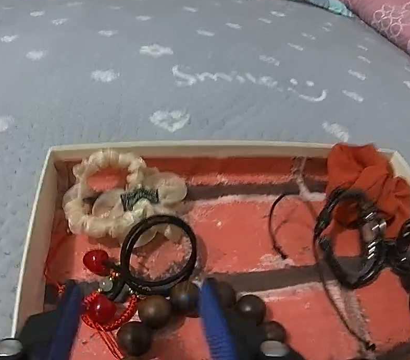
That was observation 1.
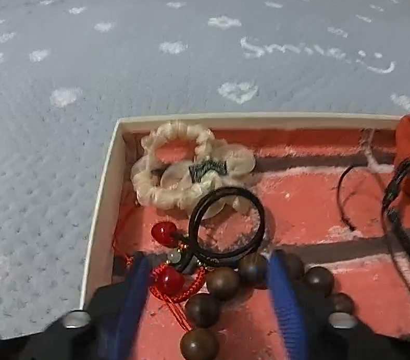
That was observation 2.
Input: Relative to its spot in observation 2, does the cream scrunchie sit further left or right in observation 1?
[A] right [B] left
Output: [B]
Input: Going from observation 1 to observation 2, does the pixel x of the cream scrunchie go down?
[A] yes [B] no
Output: [B]
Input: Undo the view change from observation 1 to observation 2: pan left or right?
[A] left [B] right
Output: [B]
